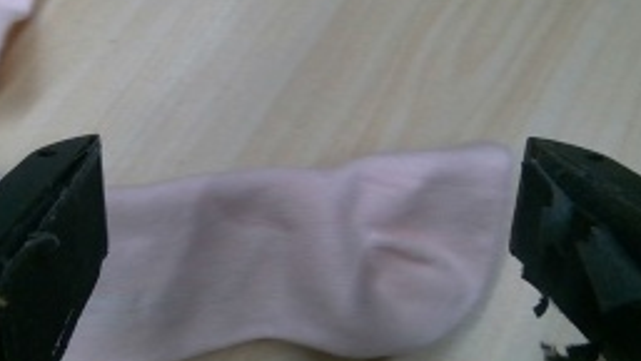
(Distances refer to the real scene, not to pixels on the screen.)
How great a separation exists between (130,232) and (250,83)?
5.8 cm

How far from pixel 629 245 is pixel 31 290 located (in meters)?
0.078

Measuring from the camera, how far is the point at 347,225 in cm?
15.5

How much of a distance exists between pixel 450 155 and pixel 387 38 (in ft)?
0.141

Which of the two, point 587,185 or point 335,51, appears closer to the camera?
point 587,185

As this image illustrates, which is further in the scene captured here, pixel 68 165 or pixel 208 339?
pixel 208 339

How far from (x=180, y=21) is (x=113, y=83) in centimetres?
3.0

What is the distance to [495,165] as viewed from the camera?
6.39 inches

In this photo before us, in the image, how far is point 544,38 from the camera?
17.7cm

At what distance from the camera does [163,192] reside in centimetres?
14.9

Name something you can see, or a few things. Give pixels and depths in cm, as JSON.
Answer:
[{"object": "flat pink sock", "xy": [283, 257], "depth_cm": 15.1}]

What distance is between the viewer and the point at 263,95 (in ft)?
0.541

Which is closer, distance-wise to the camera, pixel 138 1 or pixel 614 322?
pixel 614 322

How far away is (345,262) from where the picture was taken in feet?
0.499

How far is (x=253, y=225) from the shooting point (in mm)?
153

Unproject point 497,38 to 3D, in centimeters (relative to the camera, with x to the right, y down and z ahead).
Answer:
(5.6, -4.6, 17.6)

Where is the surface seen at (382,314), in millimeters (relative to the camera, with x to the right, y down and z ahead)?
(16, 35, 148)

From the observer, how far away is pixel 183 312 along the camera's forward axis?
5.68 inches
